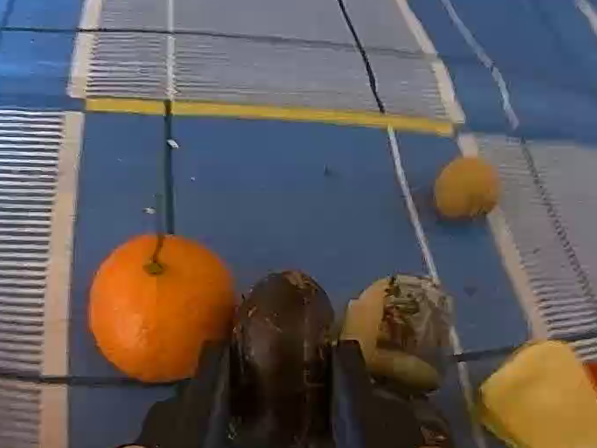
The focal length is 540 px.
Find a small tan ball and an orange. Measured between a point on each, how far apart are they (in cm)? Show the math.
Small tan ball: pixel (468, 187), depth: about 20.0 cm
Orange: pixel (162, 301), depth: about 13.1 cm
Offset across the image: about 10.8 cm
Depth offset = 20.0 - 13.1 = 6.9 cm
Distance = sqrt(offset across the image^2 + depth offset^2) = sqrt(10.8^2 + 6.9^2) = 12.8 cm
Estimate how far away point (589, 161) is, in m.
0.259
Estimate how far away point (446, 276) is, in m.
0.196
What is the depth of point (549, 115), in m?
0.271
